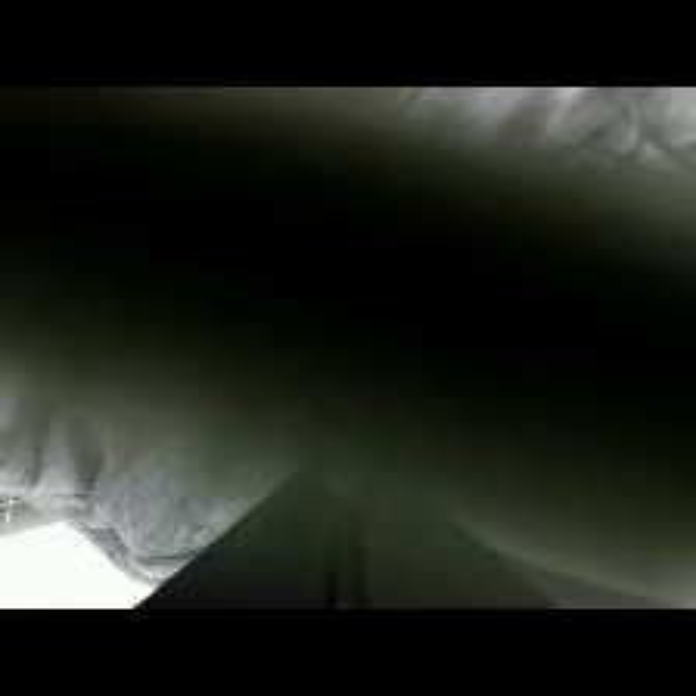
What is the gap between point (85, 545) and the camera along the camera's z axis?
0.904ft

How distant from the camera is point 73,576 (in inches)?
11.09

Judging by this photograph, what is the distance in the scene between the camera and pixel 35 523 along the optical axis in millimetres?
249

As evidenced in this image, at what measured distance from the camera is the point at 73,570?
0.916 feet

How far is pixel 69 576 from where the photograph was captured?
0.921 ft
